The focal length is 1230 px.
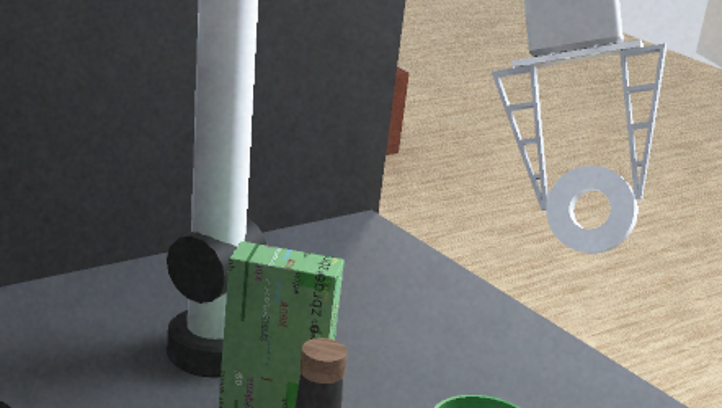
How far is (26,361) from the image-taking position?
1.180 metres

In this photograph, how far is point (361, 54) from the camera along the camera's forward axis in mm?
1497

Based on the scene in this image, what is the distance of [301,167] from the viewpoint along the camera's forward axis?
1.506m

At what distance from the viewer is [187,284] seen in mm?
1164

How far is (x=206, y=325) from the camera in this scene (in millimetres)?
1185
